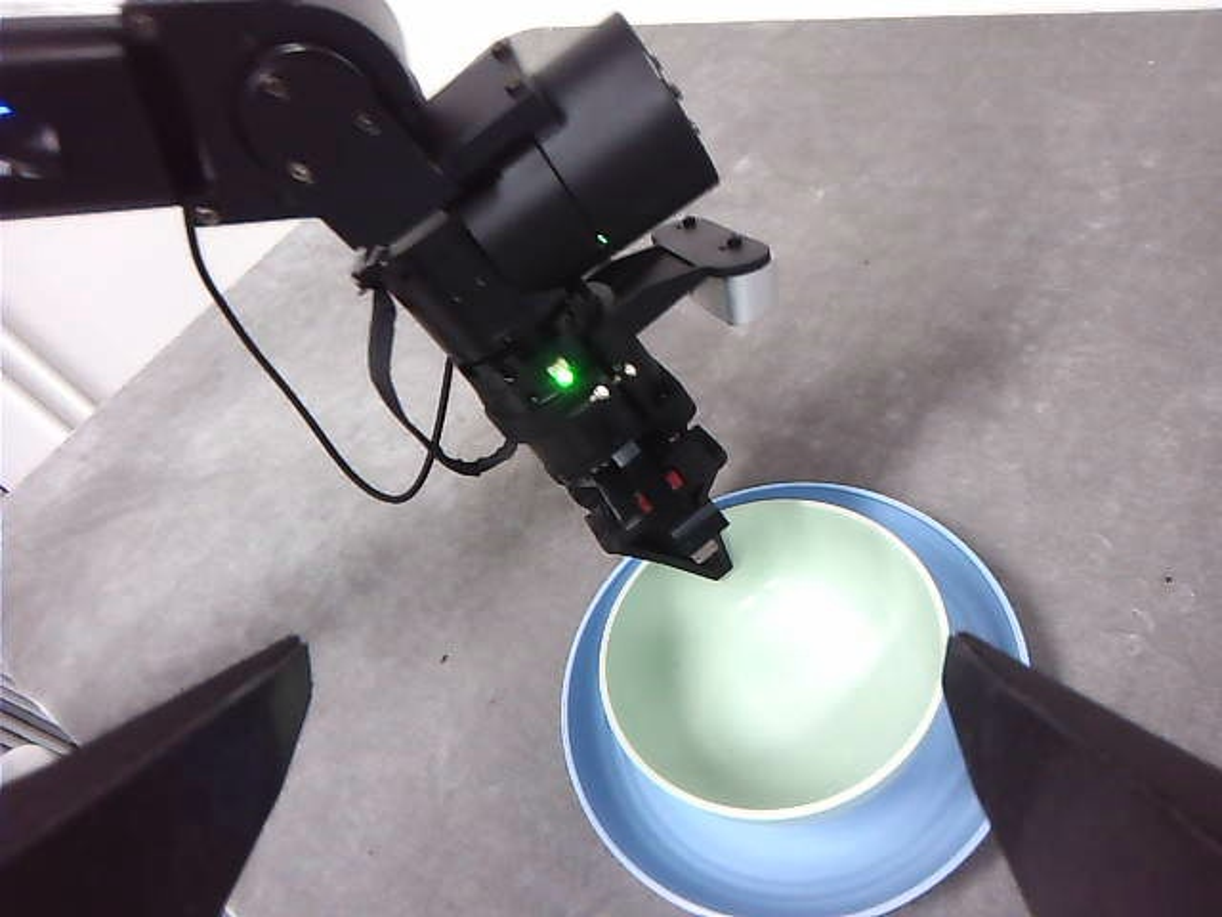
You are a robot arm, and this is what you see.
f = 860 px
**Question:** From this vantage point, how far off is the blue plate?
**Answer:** 33.3 cm

